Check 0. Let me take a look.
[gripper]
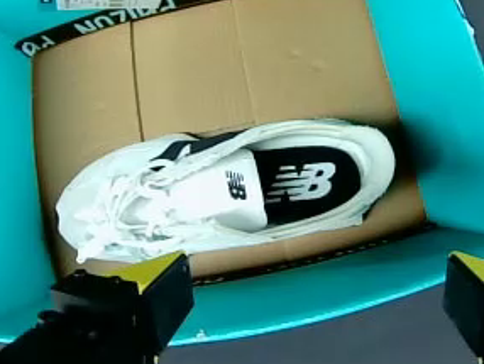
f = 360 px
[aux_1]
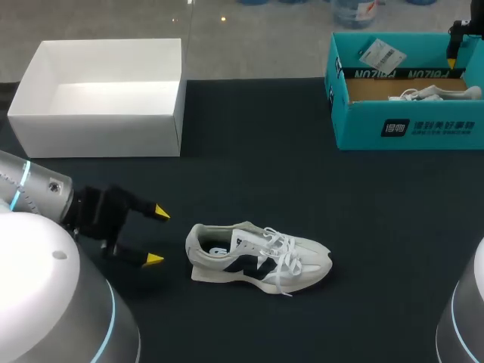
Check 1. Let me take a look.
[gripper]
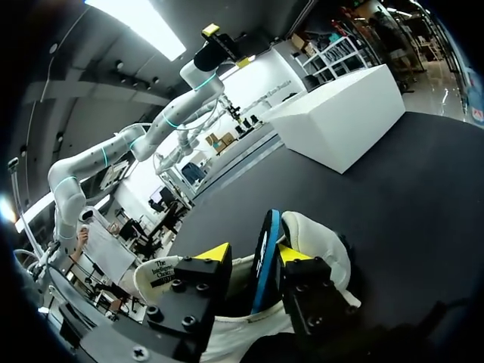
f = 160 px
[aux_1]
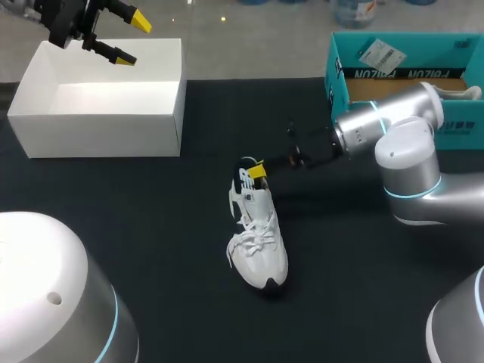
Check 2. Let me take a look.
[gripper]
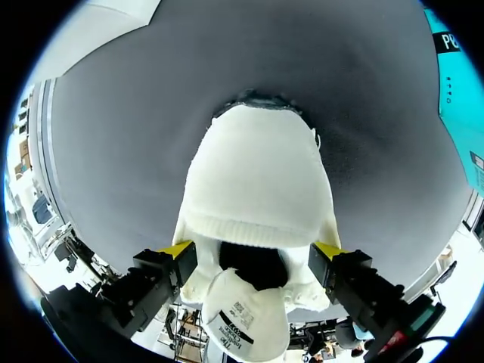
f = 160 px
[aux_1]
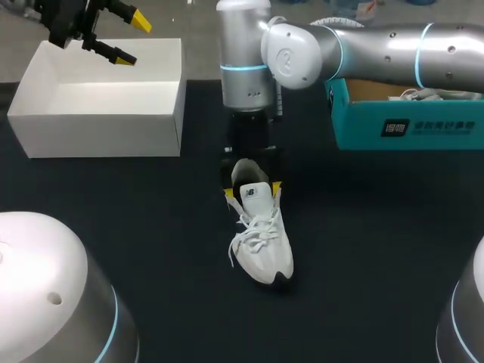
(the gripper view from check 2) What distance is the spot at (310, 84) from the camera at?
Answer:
0.112 m.
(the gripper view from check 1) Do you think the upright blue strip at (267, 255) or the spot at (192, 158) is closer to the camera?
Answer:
The upright blue strip at (267, 255).
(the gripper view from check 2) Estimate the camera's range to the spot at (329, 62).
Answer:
0.099 m.
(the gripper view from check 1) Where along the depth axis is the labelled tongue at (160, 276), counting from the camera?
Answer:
0.112 m.
